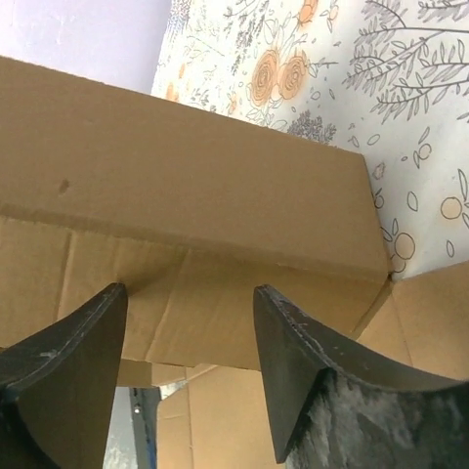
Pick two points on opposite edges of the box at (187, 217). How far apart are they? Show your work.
Physical size ≈ 10.9 cm
Opposite edges: (149, 361), (215, 114)
Apparent size = sqrt((215 - 149)^2 + (361 - 114)^2) = 256 px
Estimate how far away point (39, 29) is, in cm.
62.5
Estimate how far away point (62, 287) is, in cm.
15.2
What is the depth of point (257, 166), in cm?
17.3
